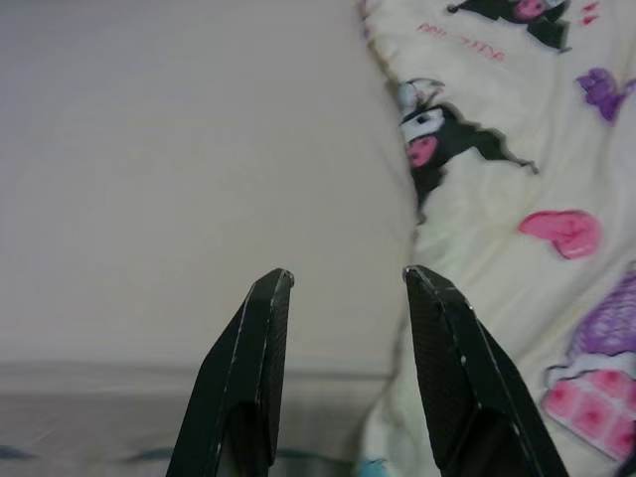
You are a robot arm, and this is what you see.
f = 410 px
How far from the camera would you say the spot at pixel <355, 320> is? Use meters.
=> From the viewpoint of this photo, the spot at pixel <355, 320> is 0.405 meters away.
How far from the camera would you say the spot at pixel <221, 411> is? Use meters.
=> From the viewpoint of this photo, the spot at pixel <221, 411> is 0.064 meters away.
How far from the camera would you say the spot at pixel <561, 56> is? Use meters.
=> From the viewpoint of this photo, the spot at pixel <561, 56> is 0.615 meters away.
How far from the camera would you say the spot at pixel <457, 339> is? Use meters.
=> From the viewpoint of this photo, the spot at pixel <457, 339> is 0.076 meters away.
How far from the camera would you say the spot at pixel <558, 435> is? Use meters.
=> From the viewpoint of this photo, the spot at pixel <558, 435> is 0.328 meters away.
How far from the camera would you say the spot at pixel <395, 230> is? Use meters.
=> From the viewpoint of this photo, the spot at pixel <395, 230> is 0.462 meters away.
